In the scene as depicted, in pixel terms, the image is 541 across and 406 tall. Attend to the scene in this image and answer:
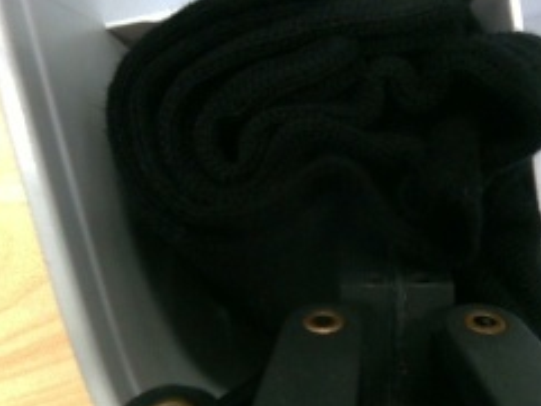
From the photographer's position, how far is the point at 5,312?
0.467 ft

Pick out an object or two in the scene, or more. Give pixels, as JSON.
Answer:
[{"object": "rolled black sock", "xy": [326, 135]}]

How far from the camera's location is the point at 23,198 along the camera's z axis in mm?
138

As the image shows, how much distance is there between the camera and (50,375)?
0.144 metres

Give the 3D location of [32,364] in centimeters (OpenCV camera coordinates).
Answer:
(-6.6, 4.5, 14.4)

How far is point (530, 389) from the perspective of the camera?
5.4 cm

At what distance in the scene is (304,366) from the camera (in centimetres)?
6.2

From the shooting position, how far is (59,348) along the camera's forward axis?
0.143 m

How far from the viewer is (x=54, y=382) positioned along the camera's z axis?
144mm

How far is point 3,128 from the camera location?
0.445 ft

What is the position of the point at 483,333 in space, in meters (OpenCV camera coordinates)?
(0.031, 0.019, 0.066)
